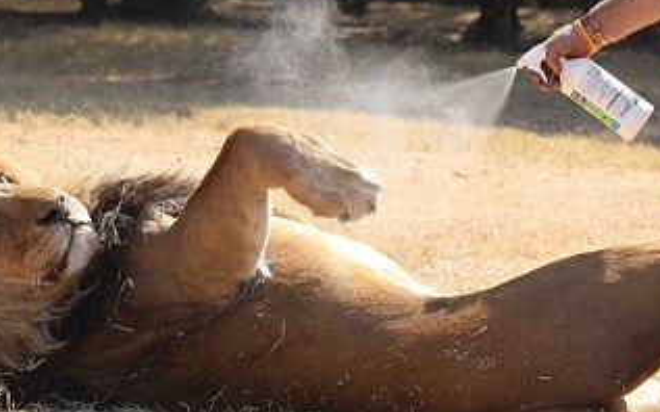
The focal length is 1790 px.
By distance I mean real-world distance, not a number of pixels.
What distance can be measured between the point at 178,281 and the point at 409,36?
1746 cm

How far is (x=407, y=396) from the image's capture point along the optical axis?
4882mm

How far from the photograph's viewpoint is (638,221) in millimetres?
8921

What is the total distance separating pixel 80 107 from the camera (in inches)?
500

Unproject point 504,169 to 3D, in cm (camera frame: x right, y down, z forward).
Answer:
(104, -22, 1065)

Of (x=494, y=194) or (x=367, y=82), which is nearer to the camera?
(x=494, y=194)

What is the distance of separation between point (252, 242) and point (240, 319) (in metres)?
0.24

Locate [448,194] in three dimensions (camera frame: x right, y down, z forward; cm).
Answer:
(64, -6, 963)

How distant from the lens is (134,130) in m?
11.6

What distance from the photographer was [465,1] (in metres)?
32.5

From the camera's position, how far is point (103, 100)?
1343 cm

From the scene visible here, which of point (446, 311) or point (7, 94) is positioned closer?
point (446, 311)

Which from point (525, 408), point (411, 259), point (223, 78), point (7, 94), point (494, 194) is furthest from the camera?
point (223, 78)

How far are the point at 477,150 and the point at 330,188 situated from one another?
6521 millimetres

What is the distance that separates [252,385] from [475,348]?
0.70 meters

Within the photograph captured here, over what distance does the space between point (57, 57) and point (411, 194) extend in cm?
962

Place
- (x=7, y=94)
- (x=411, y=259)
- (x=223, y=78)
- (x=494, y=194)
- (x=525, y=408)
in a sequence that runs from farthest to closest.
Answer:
(x=223, y=78), (x=7, y=94), (x=494, y=194), (x=411, y=259), (x=525, y=408)

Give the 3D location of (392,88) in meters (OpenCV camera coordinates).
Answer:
(0.56, -1.06, 16.11)

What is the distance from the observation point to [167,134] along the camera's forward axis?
11435 mm

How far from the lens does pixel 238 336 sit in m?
5.16

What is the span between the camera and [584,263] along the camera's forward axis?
4.90 m

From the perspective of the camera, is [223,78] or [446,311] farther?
[223,78]

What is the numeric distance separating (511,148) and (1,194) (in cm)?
661
